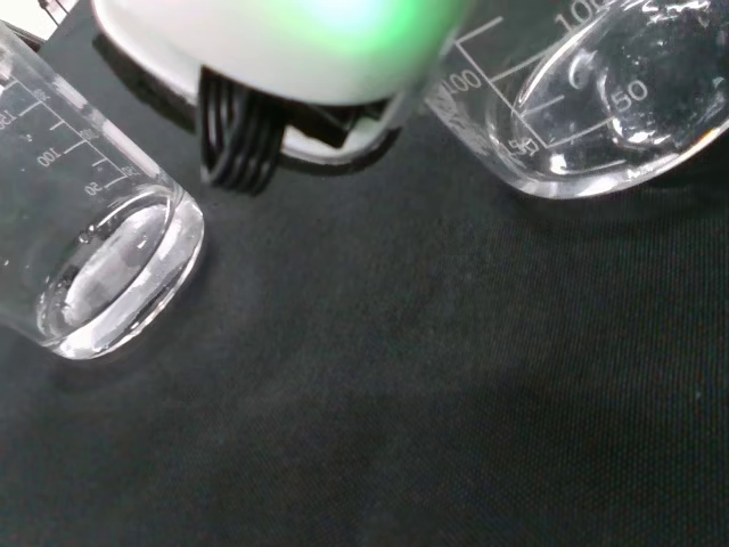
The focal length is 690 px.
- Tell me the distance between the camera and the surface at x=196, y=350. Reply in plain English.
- The estimated depth of the surface at x=196, y=350 from the camera is 18.4 centimetres.
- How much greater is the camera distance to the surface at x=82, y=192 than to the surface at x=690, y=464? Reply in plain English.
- From the viewpoint, the surface at x=82, y=192 is farther than the surface at x=690, y=464 by approximately 10.4 centimetres.
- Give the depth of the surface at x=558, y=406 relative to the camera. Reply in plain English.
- The surface at x=558, y=406 lies at roughly 11.5 centimetres from the camera.
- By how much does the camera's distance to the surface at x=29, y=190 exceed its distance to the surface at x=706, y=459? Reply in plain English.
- Compared with the surface at x=706, y=459, the surface at x=29, y=190 is farther from the lens by 9.3 centimetres.
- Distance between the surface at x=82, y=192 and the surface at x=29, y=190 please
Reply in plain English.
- The direct distance between the surface at x=82, y=192 and the surface at x=29, y=190 works out to 1.5 centimetres.
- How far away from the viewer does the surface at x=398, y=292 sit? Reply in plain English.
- From the lens, the surface at x=398, y=292 is about 15.4 centimetres away.
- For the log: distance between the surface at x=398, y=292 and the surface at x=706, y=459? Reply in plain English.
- A string stretched from the surface at x=398, y=292 to the surface at x=706, y=459 would measure 7.3 centimetres.
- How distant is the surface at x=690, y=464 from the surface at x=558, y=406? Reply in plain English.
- The straight-line distance between the surface at x=558, y=406 and the surface at x=690, y=464 is 2.2 centimetres.
